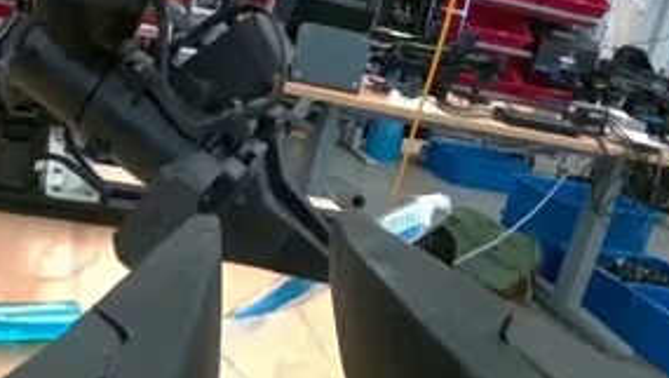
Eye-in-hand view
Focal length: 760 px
The point at column 109, row 320 appears at a camera distance of 0.070 m.
The z-distance from the camera to the point at column 616, row 254 is 3.481 m.
Measured from the camera, the point at column 17, row 252 is 0.582 m away.
The point at column 437, row 320 sits 0.076 m from the camera.
Seen from the camera, the point at column 616, row 341 lies at a depth of 3.090 m.
